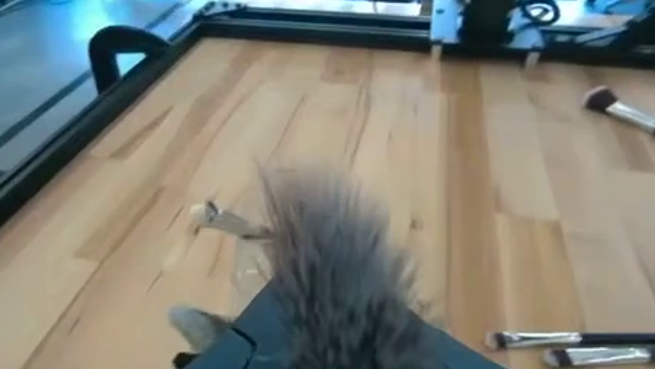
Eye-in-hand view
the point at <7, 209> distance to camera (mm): 336
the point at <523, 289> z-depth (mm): 305
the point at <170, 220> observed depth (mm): 343
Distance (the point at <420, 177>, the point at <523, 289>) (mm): 124
